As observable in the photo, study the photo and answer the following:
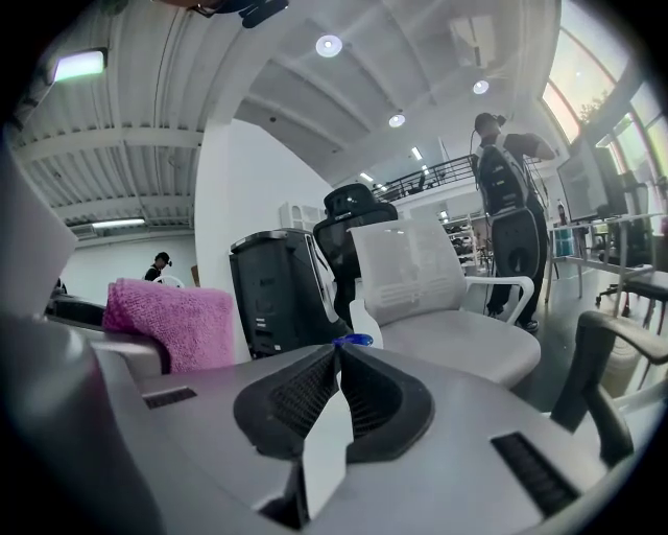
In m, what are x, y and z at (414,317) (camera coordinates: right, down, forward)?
(0.339, 0.216, 0.609)

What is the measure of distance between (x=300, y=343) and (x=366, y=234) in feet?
2.60

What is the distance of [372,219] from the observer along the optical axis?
2.541 feet

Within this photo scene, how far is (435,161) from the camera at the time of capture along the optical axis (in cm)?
473.8

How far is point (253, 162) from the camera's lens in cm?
210.8

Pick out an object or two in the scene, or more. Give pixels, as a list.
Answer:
- cloth [172, 319]

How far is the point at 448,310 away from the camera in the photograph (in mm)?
592

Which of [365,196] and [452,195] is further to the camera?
[452,195]

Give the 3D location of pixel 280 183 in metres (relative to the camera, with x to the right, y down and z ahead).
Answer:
(-0.948, -1.442, 2.488)

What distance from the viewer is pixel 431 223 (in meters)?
0.67

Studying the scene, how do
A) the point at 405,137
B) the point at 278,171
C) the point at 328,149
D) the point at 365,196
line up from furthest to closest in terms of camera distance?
1. the point at 328,149
2. the point at 405,137
3. the point at 278,171
4. the point at 365,196

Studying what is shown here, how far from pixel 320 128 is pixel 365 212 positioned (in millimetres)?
5996

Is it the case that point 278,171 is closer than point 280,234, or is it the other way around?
point 280,234

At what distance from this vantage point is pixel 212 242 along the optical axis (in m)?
1.06

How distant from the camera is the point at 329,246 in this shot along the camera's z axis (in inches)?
37.28

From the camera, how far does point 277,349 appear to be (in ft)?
3.19

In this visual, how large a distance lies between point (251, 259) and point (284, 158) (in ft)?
8.52

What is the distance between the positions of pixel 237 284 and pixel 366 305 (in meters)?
1.06
